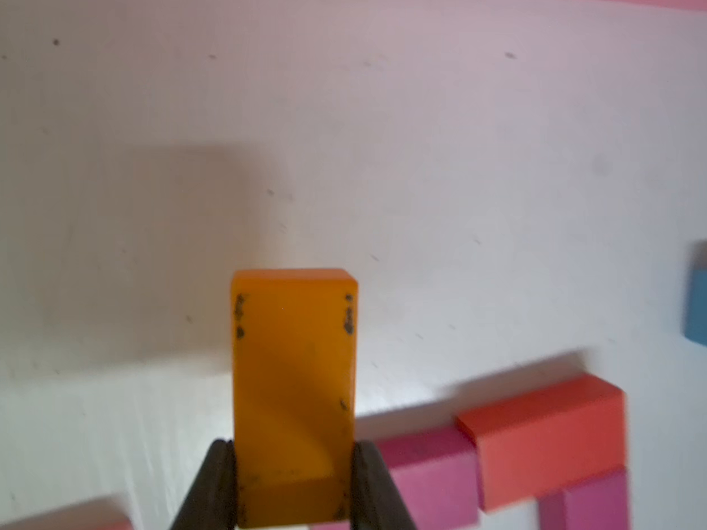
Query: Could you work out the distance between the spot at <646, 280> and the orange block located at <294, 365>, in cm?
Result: 15.3 centimetres
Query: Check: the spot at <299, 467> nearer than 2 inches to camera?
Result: No
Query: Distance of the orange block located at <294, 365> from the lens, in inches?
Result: 3.3 inches
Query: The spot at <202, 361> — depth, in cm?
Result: 11.9 centimetres
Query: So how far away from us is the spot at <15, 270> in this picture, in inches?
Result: 3.8 inches
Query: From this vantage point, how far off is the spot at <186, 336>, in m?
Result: 0.116 metres
